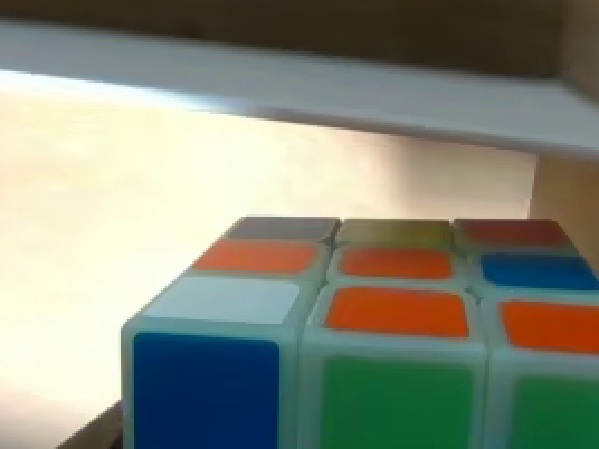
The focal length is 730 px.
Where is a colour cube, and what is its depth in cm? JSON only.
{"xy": [392, 349], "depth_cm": 7.2}
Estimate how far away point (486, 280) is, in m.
0.091
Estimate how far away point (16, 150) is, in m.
0.207
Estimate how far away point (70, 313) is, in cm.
21.6
